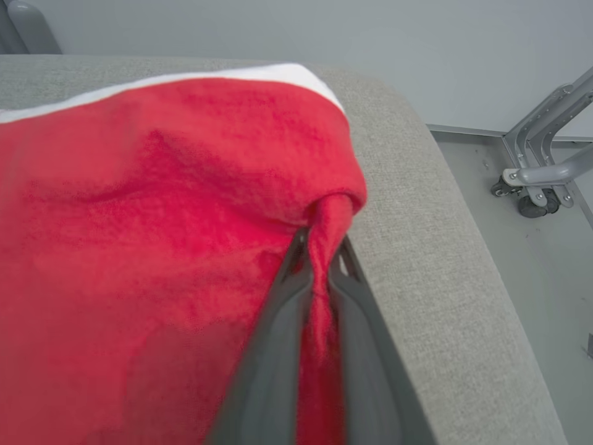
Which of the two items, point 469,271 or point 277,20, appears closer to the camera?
point 469,271

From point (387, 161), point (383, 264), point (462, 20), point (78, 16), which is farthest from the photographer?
point (462, 20)

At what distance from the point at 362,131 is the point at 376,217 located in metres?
0.07

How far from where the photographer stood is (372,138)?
21.0cm

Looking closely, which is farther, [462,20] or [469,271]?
[462,20]

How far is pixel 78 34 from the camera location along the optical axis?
43.7 centimetres

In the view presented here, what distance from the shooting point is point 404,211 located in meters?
0.19

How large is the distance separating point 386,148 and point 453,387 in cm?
15.3

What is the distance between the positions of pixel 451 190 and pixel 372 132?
0.231ft

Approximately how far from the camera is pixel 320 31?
47.6cm

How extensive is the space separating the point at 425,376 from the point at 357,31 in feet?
1.70

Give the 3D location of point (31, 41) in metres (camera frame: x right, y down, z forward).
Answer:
(-0.368, -0.251, 0.426)

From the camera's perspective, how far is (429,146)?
0.23m

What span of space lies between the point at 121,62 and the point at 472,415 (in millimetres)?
291

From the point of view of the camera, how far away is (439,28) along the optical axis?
1.598 feet

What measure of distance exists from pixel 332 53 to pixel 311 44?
0.136ft

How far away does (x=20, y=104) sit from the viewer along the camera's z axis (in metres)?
0.17

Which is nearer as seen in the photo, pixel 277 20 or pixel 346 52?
pixel 277 20

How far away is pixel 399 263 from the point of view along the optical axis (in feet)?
0.56

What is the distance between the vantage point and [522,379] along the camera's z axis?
0.16 metres

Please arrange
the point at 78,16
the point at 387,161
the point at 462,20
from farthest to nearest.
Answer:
1. the point at 462,20
2. the point at 78,16
3. the point at 387,161

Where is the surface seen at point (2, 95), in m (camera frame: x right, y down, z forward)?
(-0.162, -0.070, 0.170)

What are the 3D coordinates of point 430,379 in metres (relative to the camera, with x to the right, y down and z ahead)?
(0.067, 0.079, 0.145)
